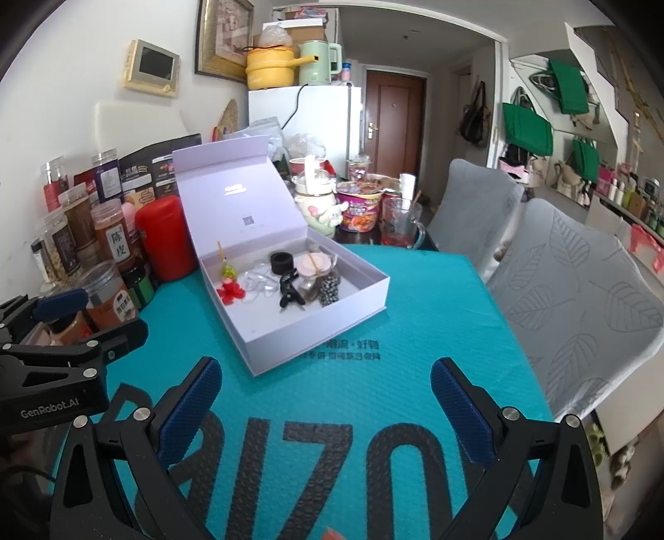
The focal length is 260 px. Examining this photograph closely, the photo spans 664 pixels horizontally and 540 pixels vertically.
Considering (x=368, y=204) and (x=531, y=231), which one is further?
(x=368, y=204)

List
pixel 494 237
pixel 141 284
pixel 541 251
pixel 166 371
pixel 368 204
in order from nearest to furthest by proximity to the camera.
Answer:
pixel 166 371
pixel 141 284
pixel 541 251
pixel 368 204
pixel 494 237

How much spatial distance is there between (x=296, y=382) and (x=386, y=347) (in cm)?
12.6

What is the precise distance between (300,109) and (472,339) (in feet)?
3.52

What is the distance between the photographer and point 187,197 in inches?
16.73

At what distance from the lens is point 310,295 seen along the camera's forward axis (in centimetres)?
39.0

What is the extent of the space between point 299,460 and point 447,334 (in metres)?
0.26

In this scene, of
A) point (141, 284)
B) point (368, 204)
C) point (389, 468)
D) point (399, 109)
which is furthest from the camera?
point (399, 109)

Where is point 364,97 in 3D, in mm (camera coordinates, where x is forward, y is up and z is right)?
(3051, 2770, 575)

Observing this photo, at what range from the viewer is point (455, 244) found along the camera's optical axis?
0.81 meters

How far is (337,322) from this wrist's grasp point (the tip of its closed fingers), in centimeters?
20.2

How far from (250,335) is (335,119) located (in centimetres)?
100.5

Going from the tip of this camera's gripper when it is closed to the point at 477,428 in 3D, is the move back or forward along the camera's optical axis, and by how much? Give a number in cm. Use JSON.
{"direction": "back", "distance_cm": 6.5}

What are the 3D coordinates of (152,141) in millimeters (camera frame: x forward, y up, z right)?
(497, 388, -473)

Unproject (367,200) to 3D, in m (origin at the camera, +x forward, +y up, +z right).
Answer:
(0.584, 0.198, 0.099)

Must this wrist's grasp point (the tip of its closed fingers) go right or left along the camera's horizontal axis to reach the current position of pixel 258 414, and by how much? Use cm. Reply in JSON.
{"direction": "left", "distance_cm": 7.4}

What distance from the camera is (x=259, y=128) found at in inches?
24.68

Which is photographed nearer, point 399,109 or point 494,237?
point 494,237

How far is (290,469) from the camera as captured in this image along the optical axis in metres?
0.19

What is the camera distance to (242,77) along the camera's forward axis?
2.862 feet

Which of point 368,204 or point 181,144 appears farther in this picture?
point 368,204

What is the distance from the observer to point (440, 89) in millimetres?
2475

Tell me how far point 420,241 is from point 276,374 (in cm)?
37.4

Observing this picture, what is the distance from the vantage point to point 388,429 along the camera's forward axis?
0.23 m

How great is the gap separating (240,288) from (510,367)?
1.449ft

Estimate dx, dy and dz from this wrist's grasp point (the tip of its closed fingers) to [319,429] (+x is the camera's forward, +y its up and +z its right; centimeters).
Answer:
(10.2, -11.3, -0.8)

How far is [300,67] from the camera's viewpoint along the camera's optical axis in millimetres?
851
